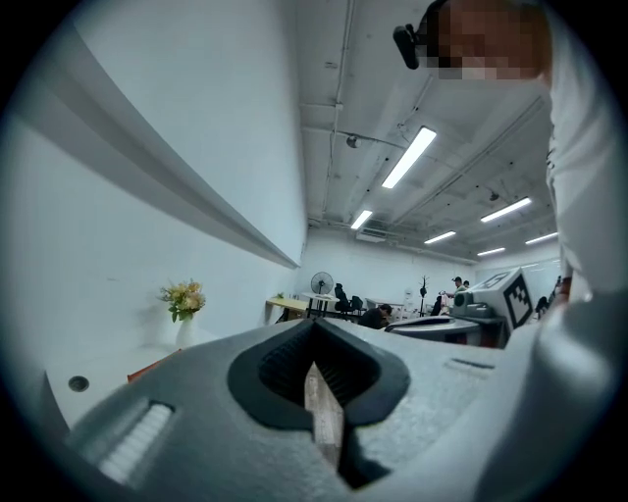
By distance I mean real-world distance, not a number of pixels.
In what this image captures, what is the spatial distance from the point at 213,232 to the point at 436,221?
5584 millimetres

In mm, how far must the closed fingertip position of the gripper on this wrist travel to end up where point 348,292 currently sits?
4985

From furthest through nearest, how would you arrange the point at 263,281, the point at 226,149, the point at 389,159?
the point at 389,159 → the point at 263,281 → the point at 226,149

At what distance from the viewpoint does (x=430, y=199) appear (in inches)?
112.34

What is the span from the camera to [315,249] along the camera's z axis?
16.306 feet

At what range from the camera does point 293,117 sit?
1274 millimetres

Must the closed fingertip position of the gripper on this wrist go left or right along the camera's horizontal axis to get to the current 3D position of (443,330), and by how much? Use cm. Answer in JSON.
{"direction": "right", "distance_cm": 11.7}

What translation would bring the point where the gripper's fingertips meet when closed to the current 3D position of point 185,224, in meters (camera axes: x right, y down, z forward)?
(-0.610, -0.172, 0.462)

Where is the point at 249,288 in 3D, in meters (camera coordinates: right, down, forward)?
(-0.666, 0.416, 1.458)

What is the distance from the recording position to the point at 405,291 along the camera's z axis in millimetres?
4802

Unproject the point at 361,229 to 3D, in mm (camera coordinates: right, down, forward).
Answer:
(1560, -625, 4678)

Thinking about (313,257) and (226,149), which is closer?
(226,149)

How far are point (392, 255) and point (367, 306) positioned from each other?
207.2 cm

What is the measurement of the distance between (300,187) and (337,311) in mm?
3548

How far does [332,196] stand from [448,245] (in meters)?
5.27

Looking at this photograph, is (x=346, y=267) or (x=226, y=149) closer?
(x=226, y=149)

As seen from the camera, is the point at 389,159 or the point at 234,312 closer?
the point at 234,312

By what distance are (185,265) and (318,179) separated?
2743 mm

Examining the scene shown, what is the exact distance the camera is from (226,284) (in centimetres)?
101.1

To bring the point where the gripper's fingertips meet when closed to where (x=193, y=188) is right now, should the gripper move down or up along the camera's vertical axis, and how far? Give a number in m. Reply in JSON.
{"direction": "up", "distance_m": 0.332}

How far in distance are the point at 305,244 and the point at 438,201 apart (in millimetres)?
4088

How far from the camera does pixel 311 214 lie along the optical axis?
4289 millimetres

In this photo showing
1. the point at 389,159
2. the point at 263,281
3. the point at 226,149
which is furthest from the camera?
the point at 389,159

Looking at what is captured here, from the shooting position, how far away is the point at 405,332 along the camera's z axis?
0.418 ft

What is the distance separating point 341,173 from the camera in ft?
9.00

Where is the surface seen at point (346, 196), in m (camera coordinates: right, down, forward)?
(0.816, -1.289, 3.481)

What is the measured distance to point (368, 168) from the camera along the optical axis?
2.48 metres
